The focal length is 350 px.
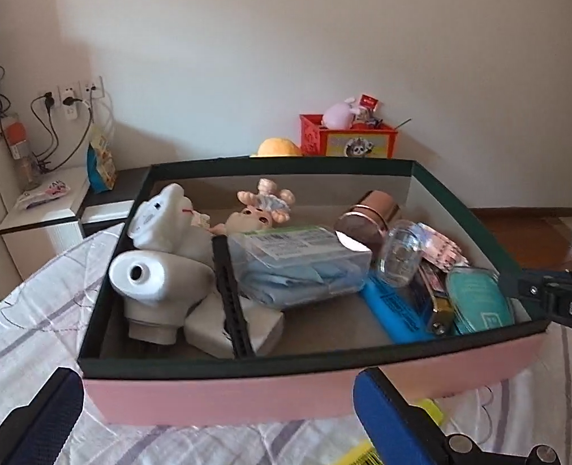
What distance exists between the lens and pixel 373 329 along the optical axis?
231 mm

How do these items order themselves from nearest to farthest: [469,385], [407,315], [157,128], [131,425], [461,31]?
[131,425]
[469,385]
[407,315]
[157,128]
[461,31]

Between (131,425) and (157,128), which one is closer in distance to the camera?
(131,425)

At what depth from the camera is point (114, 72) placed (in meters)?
1.06

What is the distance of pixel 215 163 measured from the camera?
332 mm

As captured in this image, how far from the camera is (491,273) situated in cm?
23.5

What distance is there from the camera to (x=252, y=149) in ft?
4.52

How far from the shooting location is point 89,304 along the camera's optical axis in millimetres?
234

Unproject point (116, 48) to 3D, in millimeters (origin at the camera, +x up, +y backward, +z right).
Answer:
(684, -1017, -559)

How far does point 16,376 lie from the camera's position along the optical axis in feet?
0.55

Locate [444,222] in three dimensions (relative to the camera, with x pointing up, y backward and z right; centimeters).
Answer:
(1.3, -31.2, 15.4)

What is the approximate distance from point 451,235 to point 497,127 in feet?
5.92

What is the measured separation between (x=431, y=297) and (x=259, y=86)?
3.962 ft

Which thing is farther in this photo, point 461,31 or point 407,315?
point 461,31

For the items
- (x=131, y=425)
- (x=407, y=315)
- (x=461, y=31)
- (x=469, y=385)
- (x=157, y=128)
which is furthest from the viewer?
(x=461, y=31)

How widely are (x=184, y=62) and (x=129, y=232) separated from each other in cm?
111.9

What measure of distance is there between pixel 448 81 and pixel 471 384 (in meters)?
1.64

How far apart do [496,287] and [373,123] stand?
4.018 ft

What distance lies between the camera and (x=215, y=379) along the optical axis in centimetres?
14.4

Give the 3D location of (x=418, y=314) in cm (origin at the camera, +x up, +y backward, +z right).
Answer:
(-5.4, -22.6, 9.5)

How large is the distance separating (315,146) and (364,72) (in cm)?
42.5

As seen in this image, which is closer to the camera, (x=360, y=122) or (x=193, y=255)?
(x=193, y=255)

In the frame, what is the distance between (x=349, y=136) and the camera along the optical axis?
1.22 metres
